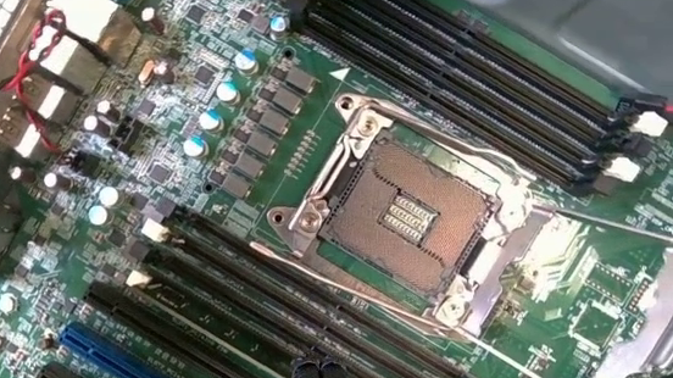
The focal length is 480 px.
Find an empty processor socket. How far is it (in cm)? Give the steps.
Position in the image: (406, 217)
Endpoints: (348, 183), (470, 253)
Apparent size = sqrt((470 - 348)**2 + (253 - 183)**2) = 141 px
Real size ~ 5.9 cm
Depth = focal length * real size / apparent size = 480 * 5.9 / 141 = 20.1 cm
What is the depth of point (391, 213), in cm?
20.4
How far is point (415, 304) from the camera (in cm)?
20.2
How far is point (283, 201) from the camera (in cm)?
20.5
